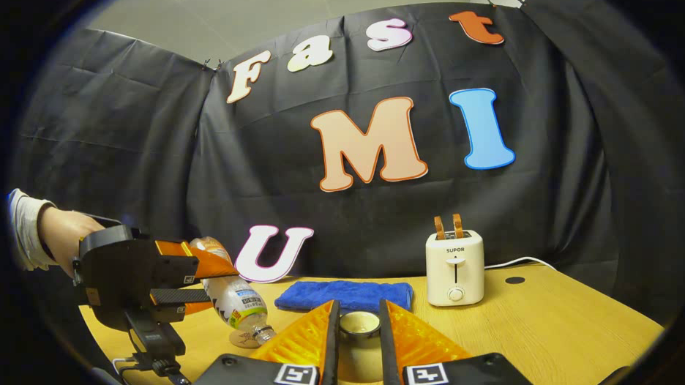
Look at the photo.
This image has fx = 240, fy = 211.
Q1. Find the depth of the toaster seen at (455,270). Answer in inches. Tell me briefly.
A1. It's about 15.5 inches away.

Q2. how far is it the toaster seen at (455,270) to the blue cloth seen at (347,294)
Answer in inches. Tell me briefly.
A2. Around 10.1 inches, point to point.

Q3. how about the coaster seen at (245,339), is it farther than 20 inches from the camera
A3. No.

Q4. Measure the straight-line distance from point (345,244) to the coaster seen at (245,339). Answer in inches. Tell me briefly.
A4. 20.4 inches

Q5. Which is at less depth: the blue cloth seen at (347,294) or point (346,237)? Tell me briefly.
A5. The closer one is the blue cloth seen at (347,294).

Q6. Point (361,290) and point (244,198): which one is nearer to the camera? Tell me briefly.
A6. Point (361,290) is closest.

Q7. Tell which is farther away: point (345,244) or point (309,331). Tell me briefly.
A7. The farther one is point (345,244).

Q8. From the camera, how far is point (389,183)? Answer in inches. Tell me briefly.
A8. Close to 29.2 inches.

